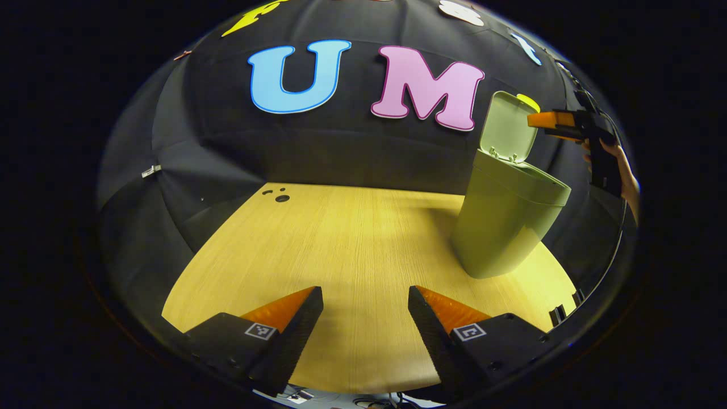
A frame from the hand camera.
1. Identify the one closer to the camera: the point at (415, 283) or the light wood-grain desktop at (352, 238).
I'd say the point at (415, 283).
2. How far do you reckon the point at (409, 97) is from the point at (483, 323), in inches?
Somewhere around 22.6 in.
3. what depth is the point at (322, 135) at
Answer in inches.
Roughly 20.4 in from the viewpoint.
